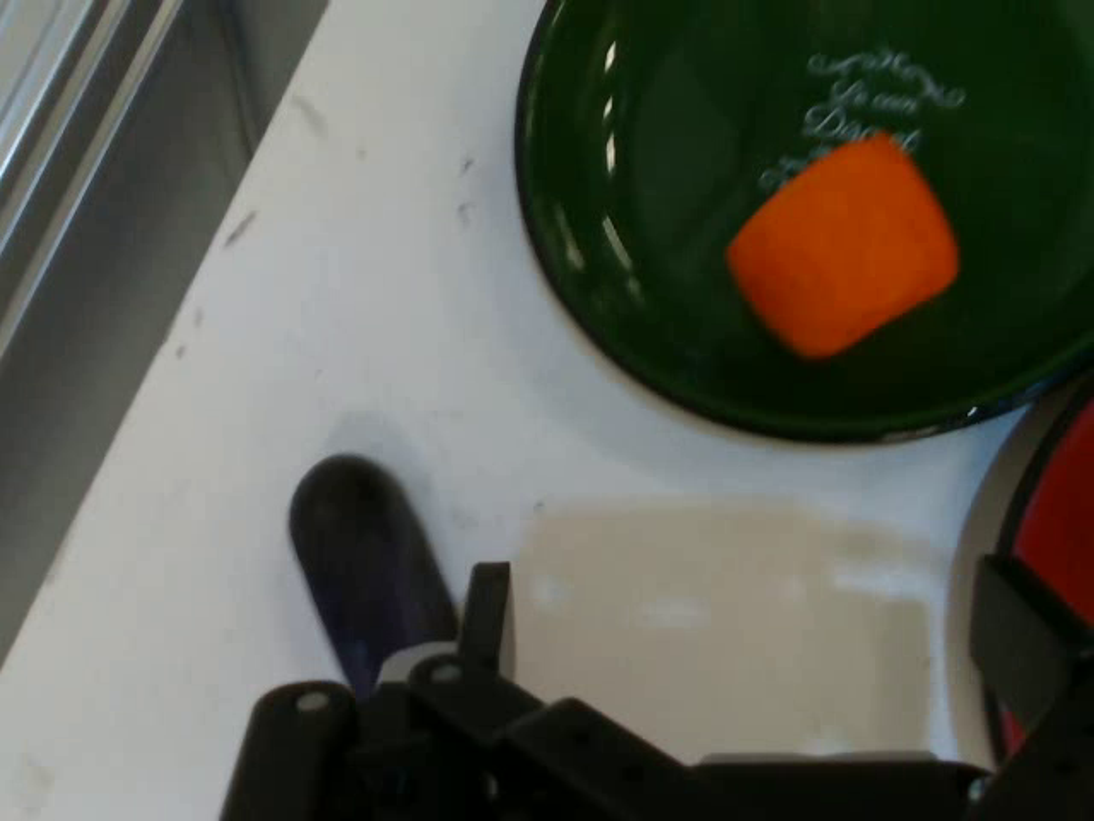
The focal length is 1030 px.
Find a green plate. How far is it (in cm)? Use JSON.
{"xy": [667, 115], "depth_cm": 37.9}
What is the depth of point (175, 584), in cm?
40.9
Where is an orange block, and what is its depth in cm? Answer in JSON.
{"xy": [852, 247], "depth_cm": 30.0}
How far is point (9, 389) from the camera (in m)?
0.466
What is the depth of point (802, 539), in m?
0.345
